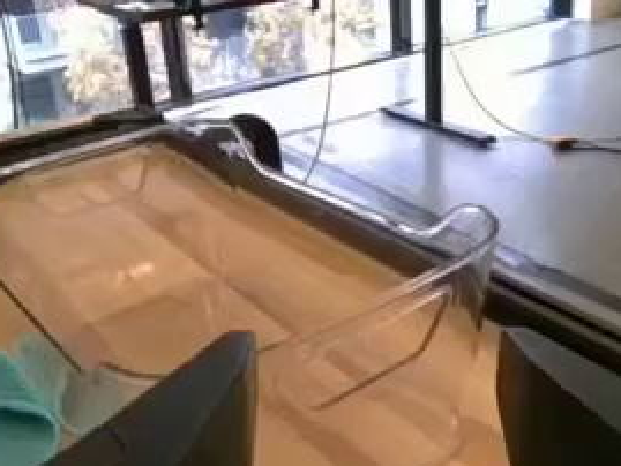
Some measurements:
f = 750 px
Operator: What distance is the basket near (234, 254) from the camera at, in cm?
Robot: Looks like 52.0 cm.
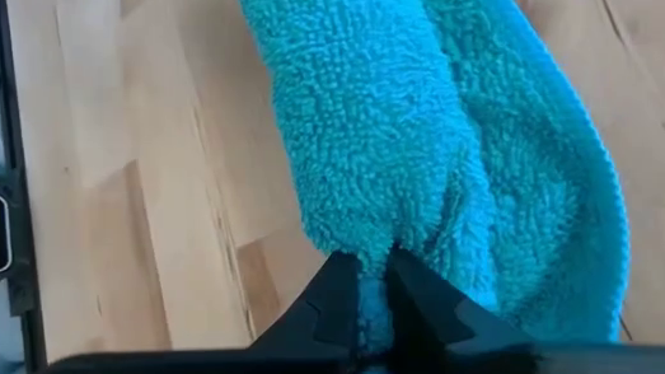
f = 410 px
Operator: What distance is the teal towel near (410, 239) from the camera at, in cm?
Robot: Looks like 10.1 cm.
